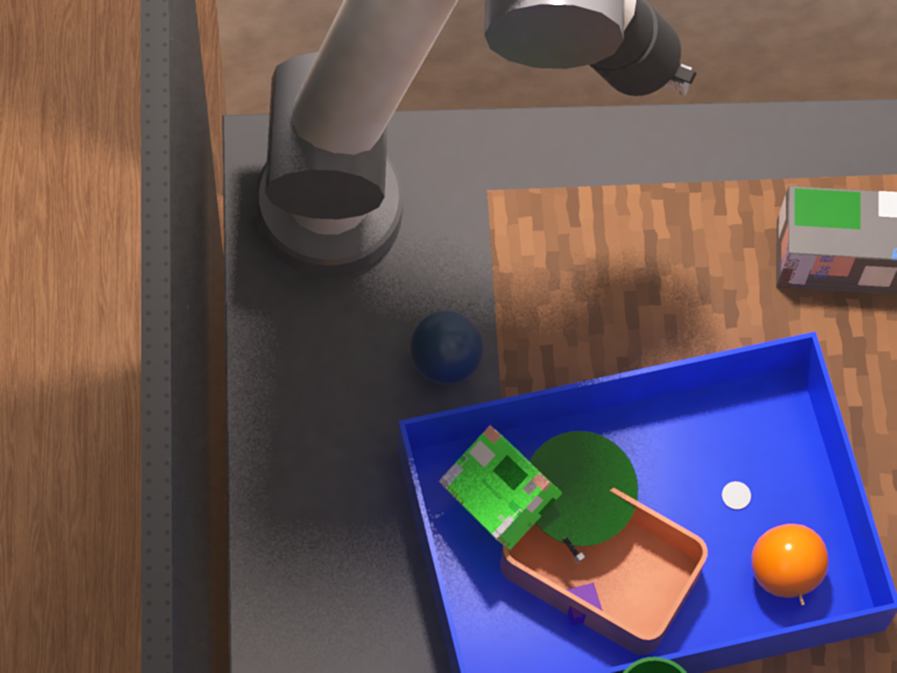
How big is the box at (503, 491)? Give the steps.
Actual size ≈ 8.9 cm
Edge pixels: (464, 453), (535, 522)
Apparent size = √((535 - 464)² + (522 - 453)²) = 99 px
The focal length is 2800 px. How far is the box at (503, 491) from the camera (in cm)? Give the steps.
Distance = focal length · actual size / apparent size = 2800 · 8.9 / 99 = 251.7 cm
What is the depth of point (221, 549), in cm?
267.5
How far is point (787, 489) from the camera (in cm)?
250.2
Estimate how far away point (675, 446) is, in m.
2.51
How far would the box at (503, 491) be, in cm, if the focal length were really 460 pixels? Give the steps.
Distance = focal length · actual size / apparent size = 460 · 8.9 / 99 = 41.4 cm
